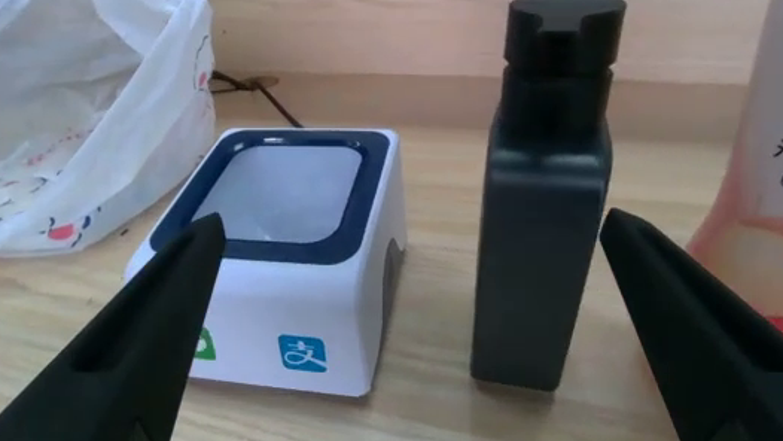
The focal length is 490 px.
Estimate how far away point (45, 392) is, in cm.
7.0
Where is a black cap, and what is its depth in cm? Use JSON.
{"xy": [561, 36], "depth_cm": 11.5}
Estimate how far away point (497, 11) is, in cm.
46.0
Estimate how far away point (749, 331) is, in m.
0.082
